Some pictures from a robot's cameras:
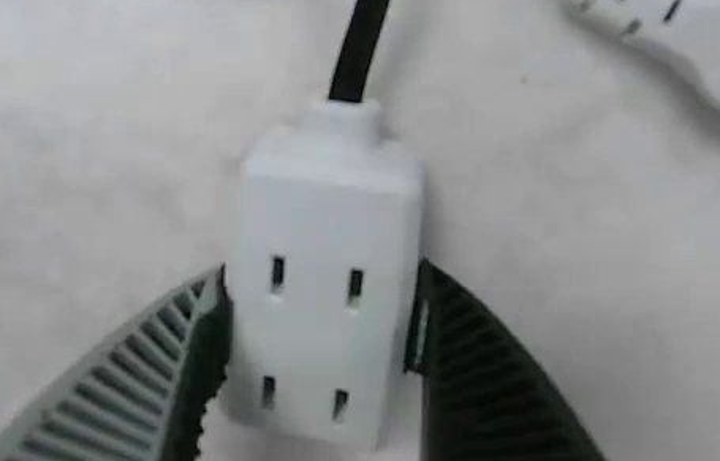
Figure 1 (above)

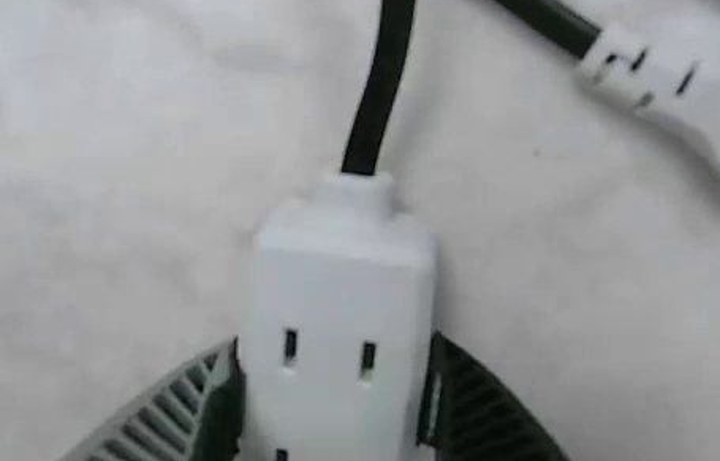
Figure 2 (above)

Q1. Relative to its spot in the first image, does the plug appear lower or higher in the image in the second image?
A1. lower

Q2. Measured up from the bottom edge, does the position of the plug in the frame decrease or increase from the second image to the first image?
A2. increase

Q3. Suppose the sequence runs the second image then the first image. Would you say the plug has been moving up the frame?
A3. yes

